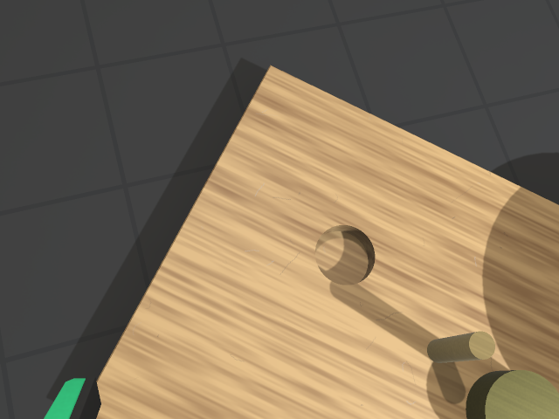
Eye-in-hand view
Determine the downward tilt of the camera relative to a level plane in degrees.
72

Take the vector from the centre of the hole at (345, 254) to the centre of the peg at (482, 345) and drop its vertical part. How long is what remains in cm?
5.2

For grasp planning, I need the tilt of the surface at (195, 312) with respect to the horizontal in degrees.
0

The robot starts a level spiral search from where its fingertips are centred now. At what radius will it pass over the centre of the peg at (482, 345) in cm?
7.0

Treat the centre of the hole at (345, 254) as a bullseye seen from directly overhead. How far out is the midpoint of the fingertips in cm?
6.0

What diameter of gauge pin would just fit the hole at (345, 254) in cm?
2.5

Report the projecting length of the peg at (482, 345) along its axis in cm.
3.7

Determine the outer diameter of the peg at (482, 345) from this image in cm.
0.9

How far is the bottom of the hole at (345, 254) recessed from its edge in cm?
1.0

